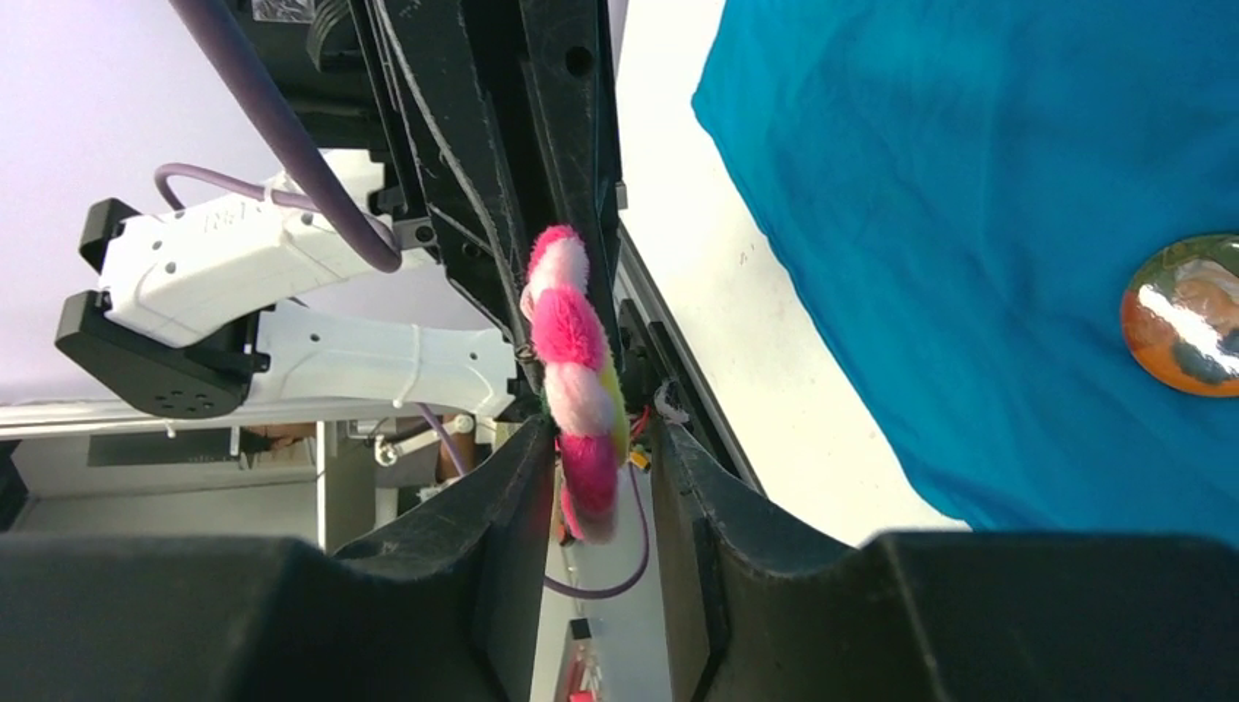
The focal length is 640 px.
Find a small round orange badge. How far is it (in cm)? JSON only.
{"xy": [1181, 299], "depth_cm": 17.4}
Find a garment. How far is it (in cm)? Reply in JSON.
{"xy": [978, 146], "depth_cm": 24.2}
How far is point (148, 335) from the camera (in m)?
0.36
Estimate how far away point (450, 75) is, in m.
0.16
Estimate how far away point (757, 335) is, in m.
0.42
